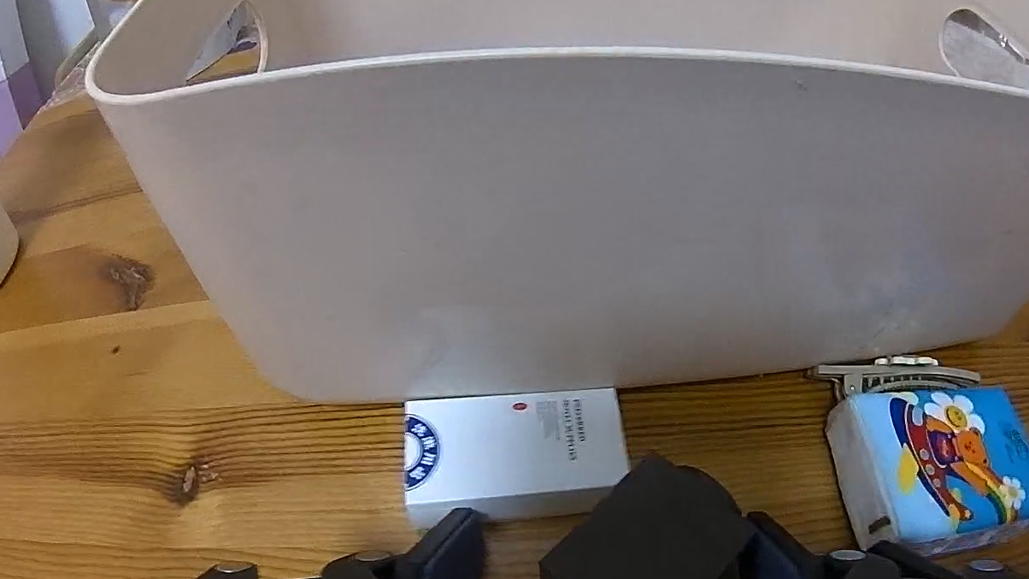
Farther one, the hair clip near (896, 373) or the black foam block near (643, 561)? The hair clip.
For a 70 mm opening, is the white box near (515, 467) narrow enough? Yep.
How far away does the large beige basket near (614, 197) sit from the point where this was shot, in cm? 11.2 cm.
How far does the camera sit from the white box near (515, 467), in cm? 16.1 cm.
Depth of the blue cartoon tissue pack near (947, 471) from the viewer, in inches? 6.3 in.
